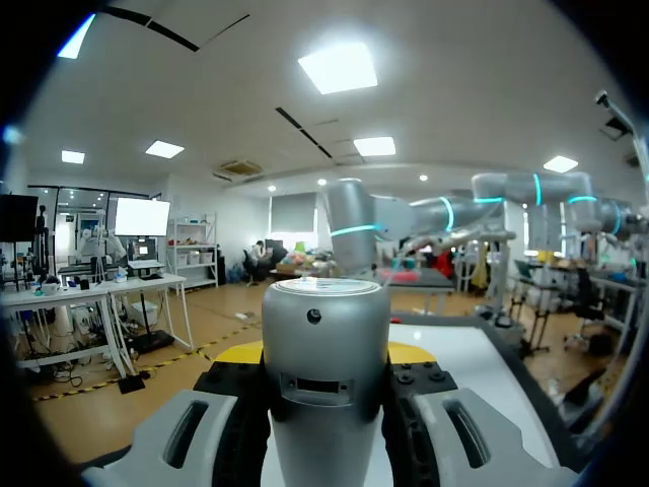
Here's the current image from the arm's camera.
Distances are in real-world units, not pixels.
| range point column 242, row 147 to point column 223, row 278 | 3.24 meters |
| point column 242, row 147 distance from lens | 3.07 meters |
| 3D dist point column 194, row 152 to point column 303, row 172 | 2.27 meters |
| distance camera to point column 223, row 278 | 4.88 meters |
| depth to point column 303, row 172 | 4.28 meters |
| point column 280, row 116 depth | 2.28 meters |
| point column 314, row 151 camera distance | 3.44 meters |
